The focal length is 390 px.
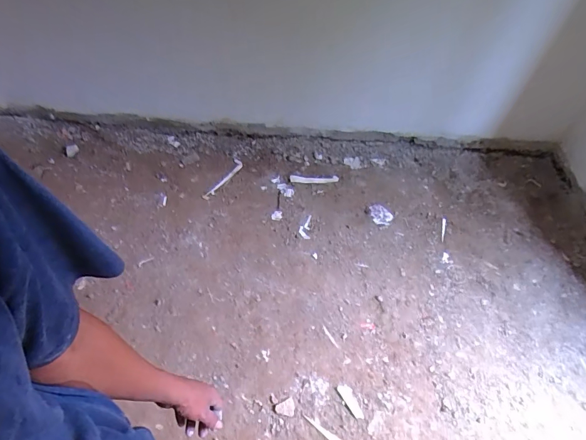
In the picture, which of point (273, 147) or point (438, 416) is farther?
point (273, 147)

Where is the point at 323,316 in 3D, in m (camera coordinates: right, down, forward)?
(0.113, 0.362, 1.451)

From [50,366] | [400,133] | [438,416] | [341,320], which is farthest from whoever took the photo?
[400,133]

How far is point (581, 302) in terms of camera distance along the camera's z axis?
1574 mm

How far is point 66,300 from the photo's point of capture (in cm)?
37.0

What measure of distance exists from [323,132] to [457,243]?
76.5 cm

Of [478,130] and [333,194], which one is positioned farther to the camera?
[478,130]

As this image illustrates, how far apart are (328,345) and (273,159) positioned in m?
0.879

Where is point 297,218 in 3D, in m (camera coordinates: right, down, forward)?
(0.016, -0.008, 1.646)

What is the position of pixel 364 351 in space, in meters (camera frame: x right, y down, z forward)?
(0.253, 0.470, 1.385)

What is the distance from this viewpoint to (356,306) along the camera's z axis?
1.479 metres

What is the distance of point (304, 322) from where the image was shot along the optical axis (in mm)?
1425

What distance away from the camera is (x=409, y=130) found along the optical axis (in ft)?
6.092

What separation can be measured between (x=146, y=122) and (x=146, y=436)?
60.18 inches

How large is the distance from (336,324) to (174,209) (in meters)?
0.815

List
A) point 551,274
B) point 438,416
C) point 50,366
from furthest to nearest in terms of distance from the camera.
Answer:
point 551,274 > point 438,416 > point 50,366

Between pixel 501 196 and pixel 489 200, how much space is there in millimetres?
63

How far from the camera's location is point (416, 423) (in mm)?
1247

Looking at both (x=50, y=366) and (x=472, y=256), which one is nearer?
(x=50, y=366)

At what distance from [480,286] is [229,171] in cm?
115.6

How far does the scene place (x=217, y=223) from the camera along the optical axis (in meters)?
1.622

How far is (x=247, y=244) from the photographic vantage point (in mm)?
1580

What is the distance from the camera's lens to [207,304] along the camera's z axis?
1.437 metres
